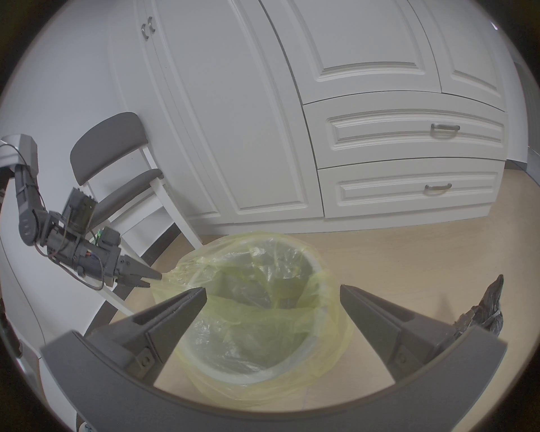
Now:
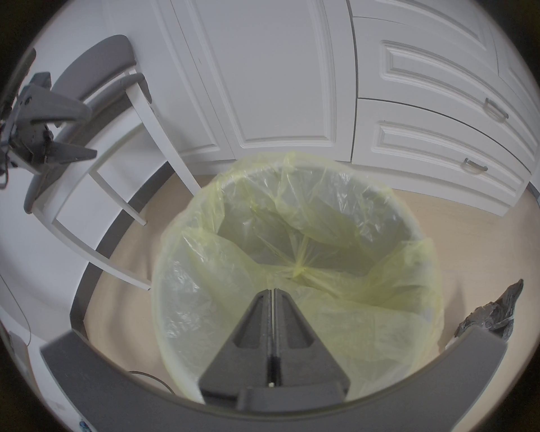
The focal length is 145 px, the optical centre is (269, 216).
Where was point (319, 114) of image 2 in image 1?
[291, 186]
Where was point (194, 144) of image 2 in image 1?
[199, 211]
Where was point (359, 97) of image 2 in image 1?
[318, 168]
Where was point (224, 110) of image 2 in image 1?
[221, 187]
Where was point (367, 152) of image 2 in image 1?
[335, 207]
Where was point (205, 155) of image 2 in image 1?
[209, 219]
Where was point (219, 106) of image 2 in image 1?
[217, 184]
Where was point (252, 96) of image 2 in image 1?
[241, 176]
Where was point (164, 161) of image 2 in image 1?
[171, 222]
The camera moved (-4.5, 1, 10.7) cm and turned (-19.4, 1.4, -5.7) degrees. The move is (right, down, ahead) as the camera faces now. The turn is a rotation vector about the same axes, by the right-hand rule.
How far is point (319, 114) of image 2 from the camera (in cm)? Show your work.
Same point in image 1: (291, 186)
Lens distortion: too large to triangulate
Estimated depth ≈ 30.5 cm
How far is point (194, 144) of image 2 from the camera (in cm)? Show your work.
Same point in image 1: (199, 211)
Lens distortion: too large to triangulate
Estimated depth ≈ 52.7 cm
